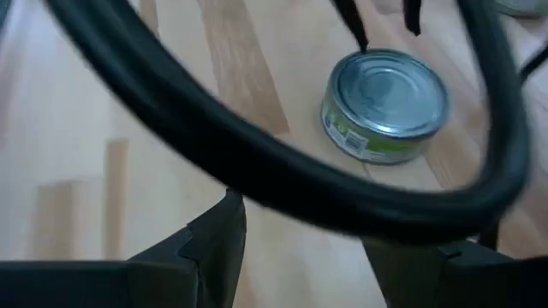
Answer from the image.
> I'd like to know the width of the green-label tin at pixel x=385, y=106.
0.076 m
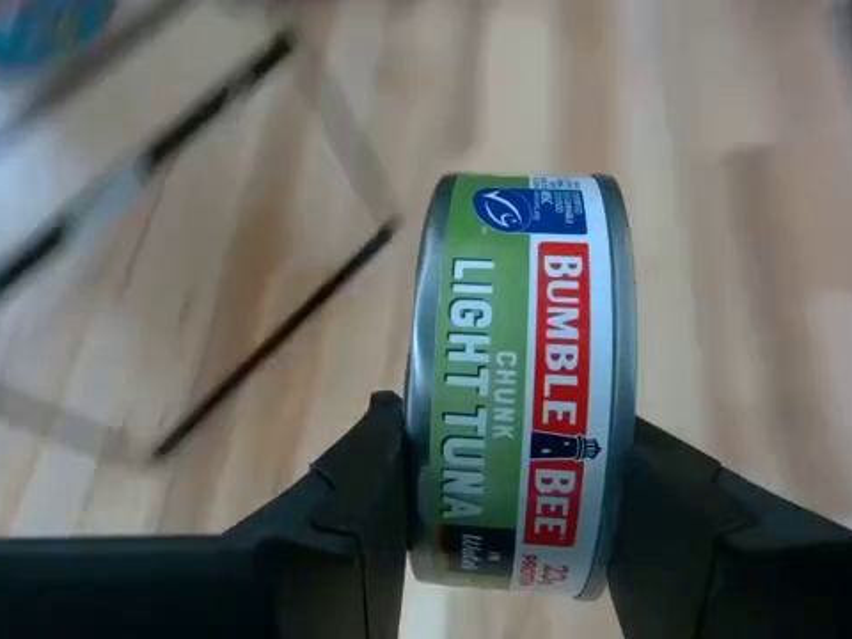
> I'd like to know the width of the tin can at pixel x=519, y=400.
0.032 m
